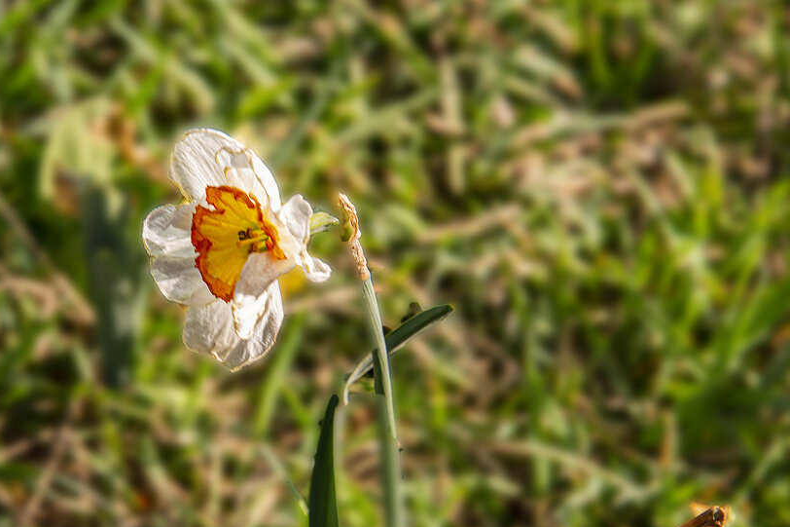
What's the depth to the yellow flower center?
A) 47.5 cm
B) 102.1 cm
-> A
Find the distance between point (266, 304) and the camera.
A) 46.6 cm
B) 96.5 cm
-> A
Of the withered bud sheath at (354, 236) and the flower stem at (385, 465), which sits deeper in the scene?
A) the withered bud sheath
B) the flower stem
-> B
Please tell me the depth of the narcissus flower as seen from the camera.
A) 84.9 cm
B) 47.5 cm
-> B
